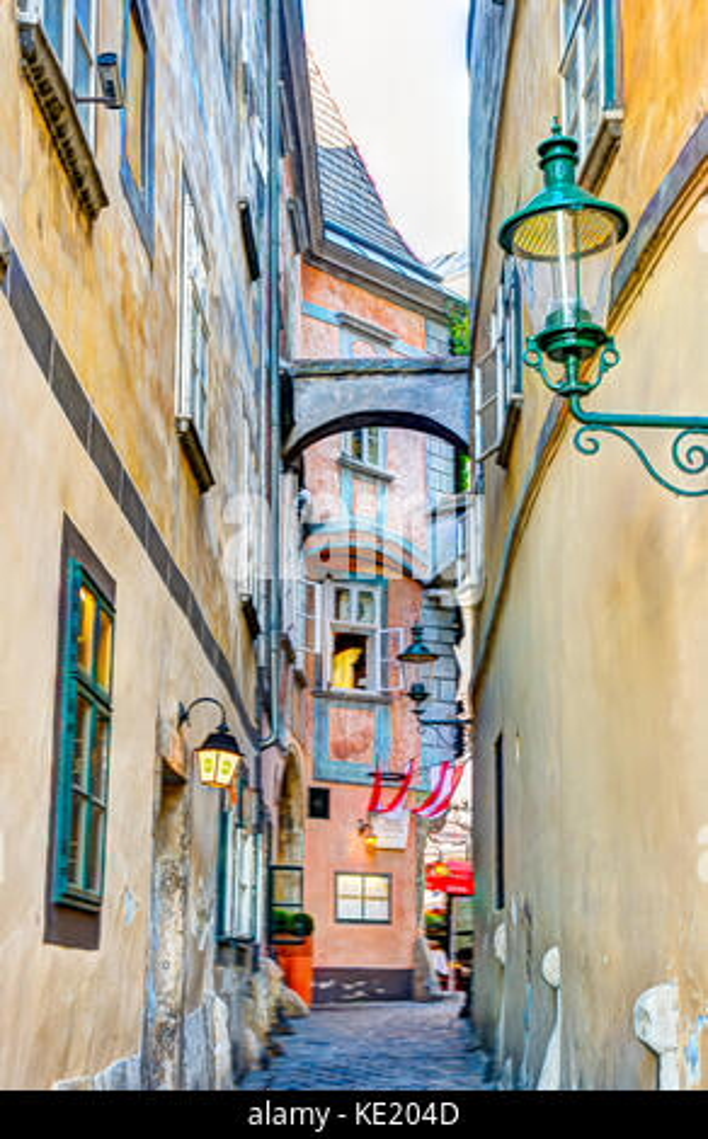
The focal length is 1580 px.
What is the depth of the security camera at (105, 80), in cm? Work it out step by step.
Edges: (106, 51), (106, 109)
True span ≈ 22.4 cm
Span in pixels = 109 - 51 = 58 px
Distance = focal length × true span / span in pixels = 1580 × 22.4 / 58 = 610.2 cm
